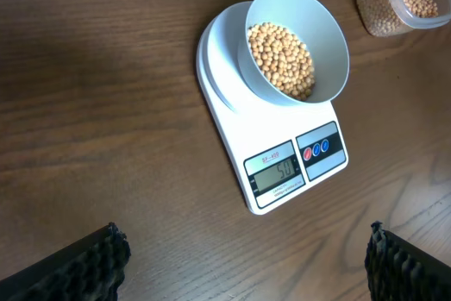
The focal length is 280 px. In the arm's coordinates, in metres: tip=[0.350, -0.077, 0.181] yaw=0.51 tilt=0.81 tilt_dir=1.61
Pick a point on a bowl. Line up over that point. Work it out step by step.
Bowl: pixel (286, 8)
Spot straight below the gripper: (159, 225)
Gap right in the image: about 0.100 m
Gap up in the image: about 0.225 m
Image right, in the arm's axes = (cos(yaw), sin(yaw)) = (cos(0.51), sin(0.51)) = (0.873, 0.488)
Image up, in the arm's axes = (-sin(yaw), cos(yaw)) = (-0.488, 0.873)
Move = gap right * image right + gap up * image up = 0.100 * (0.873, 0.488) + 0.225 * (-0.488, 0.873) = (-0.022, 0.245) m
New position = tip + move = (0.350, -0.077) + (-0.022, 0.245) = (0.328, 0.168) m
Distance to move = sqrt((-0.022)^2 + 0.245^2) = 0.246 m
Lined up already (within 0.02 m)? 0.246 >= 0.02, so no
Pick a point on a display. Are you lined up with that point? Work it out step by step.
Display: pixel (280, 171)
Spot straight below the gripper: (159, 225)
Gap right in the image: about 0.123 m
Gap up in the image: about 0.060 m
Image right, in the arm's axes = (cos(yaw), sin(yaw)) = (cos(0.51), sin(0.51)) = (0.873, 0.488)
Image up, in the arm's axes = (-sin(yaw), cos(yaw)) = (-0.488, 0.873)
Move = gap right * image right + gap up * image up = 0.123 * (0.873, 0.488) + 0.060 * (-0.488, 0.873) = (0.078, 0.112) m
New position = tip + move = (0.350, -0.077) + (0.078, 0.112) = (0.428, 0.035) m
Distance to move = sqrt(0.078^2 + 0.112^2) = 0.136 m
Lined up (within 0.02 m)? 0.136 >= 0.02, so no
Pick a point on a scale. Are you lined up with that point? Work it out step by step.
Scale: pixel (283, 140)
Spot straight below the gripper: (159, 225)
Gap right in the image: about 0.123 m
Gap up in the image: about 0.094 m
Image right, in the arm's axes = (cos(yaw), sin(yaw)) = (cos(0.51), sin(0.51)) = (0.873, 0.488)
Image up, in the arm's axes = (-sin(yaw), cos(yaw)) = (-0.488, 0.873)
Move = gap right * image right + gap up * image up = 0.123 * (0.873, 0.488) + 0.094 * (-0.488, 0.873) = (0.062, 0.142) m
New position = tip + move = (0.350, -0.077) + (0.062, 0.142) = (0.412, 0.065) m
Distance to move = sqrt(0.062^2 + 0.142^2) = 0.155 m
Lined up (within 0.02 m)? 0.155 >= 0.02, so no
